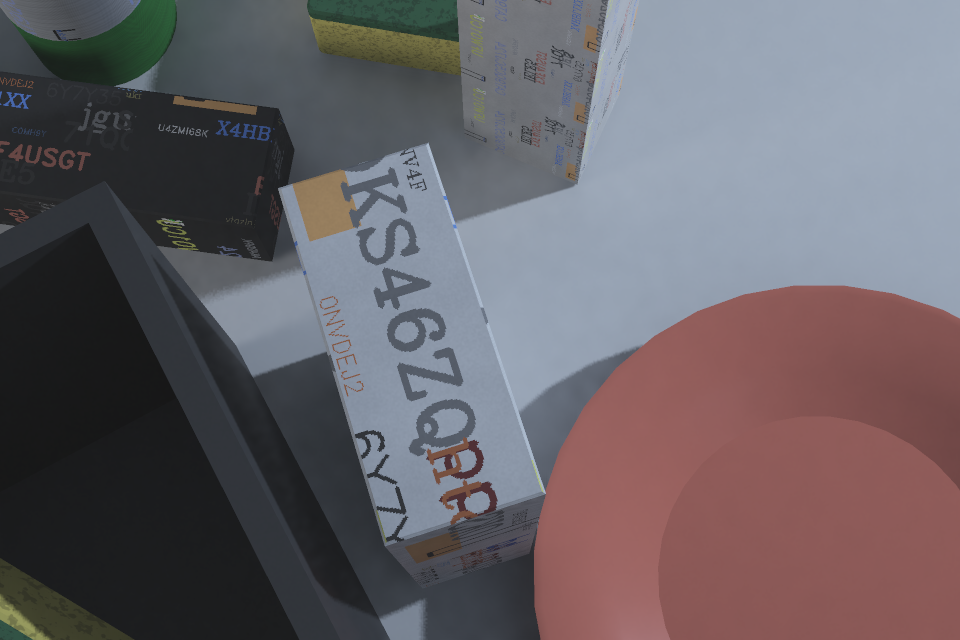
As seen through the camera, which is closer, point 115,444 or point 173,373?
point 173,373

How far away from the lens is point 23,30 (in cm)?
48.1

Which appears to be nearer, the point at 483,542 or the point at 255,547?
the point at 255,547

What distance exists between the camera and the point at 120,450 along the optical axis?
0.476m

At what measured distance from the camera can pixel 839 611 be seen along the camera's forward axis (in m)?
0.456

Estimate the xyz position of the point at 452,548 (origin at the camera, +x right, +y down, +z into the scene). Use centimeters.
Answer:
(-0.8, 6.4, 36.2)

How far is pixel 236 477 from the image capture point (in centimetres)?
30.5

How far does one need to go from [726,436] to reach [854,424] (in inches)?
1.87

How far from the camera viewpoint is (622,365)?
0.462m

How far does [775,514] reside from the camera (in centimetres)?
46.6

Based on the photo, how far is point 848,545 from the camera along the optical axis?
18.21 inches

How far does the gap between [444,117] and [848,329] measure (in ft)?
0.575

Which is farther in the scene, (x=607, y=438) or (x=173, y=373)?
(x=607, y=438)

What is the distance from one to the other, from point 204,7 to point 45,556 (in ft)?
0.739

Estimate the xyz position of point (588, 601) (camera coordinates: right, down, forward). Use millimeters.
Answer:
(38, 98, 448)

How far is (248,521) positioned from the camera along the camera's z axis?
0.302 m

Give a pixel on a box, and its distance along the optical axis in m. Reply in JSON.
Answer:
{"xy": [416, 366], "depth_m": 0.317}

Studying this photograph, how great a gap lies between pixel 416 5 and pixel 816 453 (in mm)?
223
